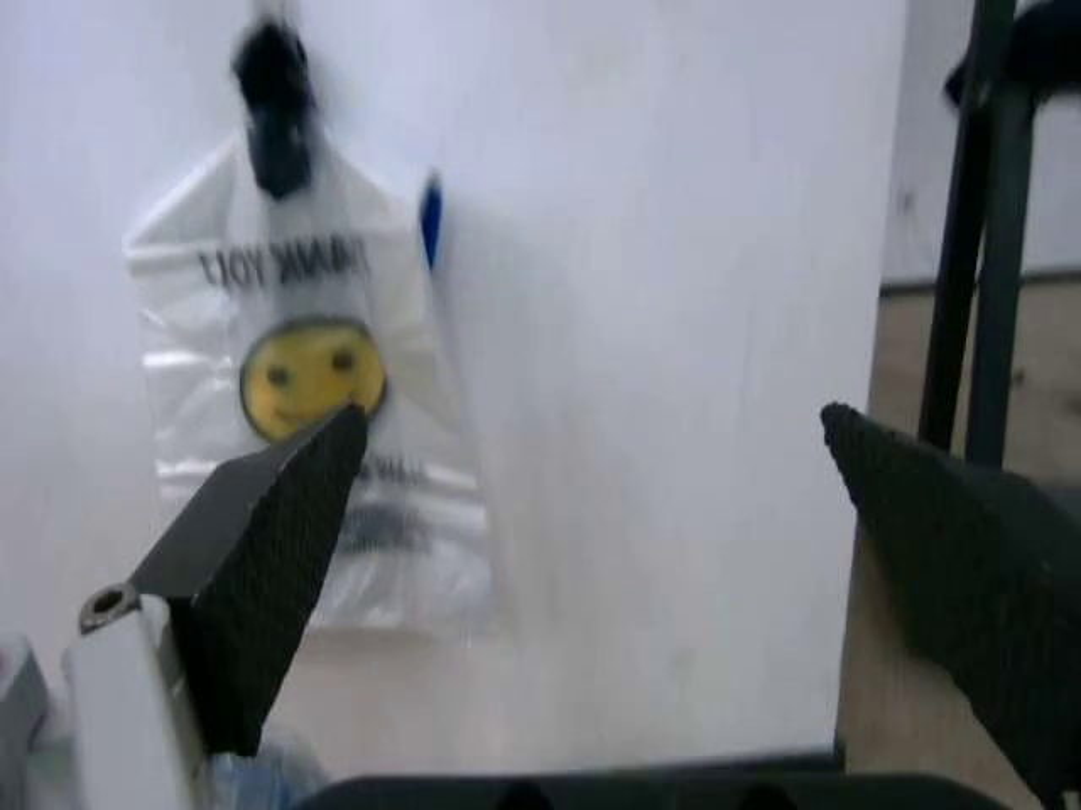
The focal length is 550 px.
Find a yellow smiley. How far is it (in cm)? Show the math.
Pixel: (313, 367)
Opposite edges: (241, 391), (379, 358)
Apparent size = √((379 - 241)² + (391 - 358)²) = 142 px
Physical size ≈ 11.8 cm
Distance = focal length × physical size / apparent size = 550 × 11.8 / 142 = 45.7 cm
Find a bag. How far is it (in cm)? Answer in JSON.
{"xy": [287, 311], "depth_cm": 45.8}
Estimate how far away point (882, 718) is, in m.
0.696
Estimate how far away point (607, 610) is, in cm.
56.0
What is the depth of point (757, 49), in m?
0.440
